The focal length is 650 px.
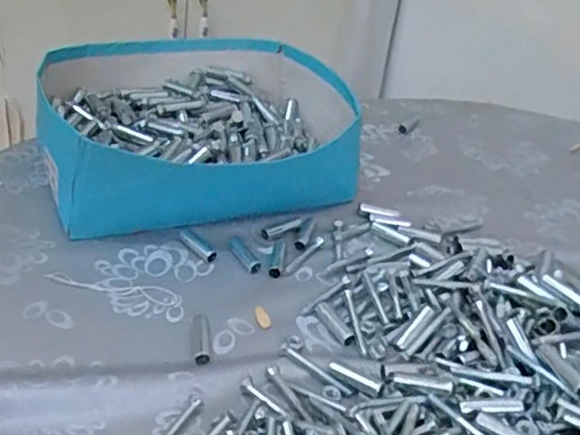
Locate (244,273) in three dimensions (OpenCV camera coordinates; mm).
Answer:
(-38, 46, 533)

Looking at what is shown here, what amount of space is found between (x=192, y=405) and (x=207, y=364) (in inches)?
1.46

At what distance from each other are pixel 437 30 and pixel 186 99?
789mm

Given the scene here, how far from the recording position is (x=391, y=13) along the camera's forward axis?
139.5cm

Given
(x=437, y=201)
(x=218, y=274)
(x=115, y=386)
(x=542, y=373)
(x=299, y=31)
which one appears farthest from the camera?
(x=299, y=31)

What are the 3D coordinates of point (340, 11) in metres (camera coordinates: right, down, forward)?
(0.104, -0.435, 1.384)

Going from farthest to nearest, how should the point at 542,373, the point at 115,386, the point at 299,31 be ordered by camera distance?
the point at 299,31, the point at 542,373, the point at 115,386

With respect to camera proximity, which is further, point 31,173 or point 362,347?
point 31,173

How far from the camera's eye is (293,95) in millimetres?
743

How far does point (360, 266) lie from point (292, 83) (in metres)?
0.27

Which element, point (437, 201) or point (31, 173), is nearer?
point (31, 173)

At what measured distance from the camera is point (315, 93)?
727mm

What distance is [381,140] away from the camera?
775mm

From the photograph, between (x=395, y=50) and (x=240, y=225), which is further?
(x=395, y=50)

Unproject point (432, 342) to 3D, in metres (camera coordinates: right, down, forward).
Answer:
(0.103, 0.092, 0.489)

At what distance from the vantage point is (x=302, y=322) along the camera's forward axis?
498 millimetres

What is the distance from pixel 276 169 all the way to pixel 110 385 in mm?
236

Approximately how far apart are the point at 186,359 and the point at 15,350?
11.7cm

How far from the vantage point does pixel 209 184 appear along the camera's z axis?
21.12 inches

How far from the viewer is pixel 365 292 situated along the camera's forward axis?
52.8 cm

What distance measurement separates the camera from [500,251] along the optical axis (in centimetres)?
59.0

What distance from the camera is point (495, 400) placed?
1.455ft

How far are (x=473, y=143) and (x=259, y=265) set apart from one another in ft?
1.25
